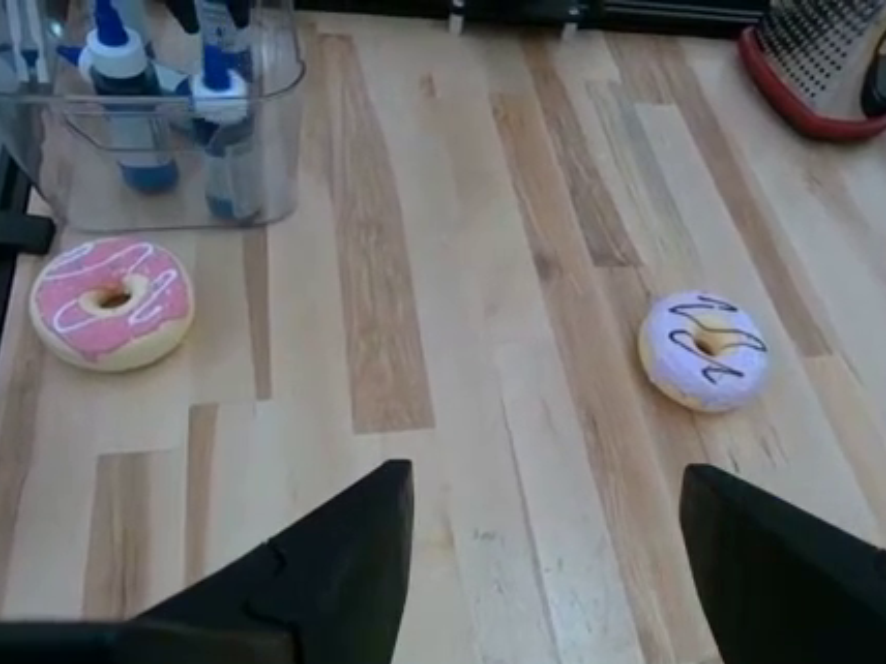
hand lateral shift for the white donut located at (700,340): Right: 13 cm
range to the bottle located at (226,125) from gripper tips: 34 cm
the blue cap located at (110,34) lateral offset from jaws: Left: 22 cm
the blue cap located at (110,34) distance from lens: 36 cm
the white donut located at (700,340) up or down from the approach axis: Down
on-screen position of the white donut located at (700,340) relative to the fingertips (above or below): Above
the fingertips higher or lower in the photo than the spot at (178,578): Higher
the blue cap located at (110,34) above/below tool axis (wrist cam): Up: 10 cm
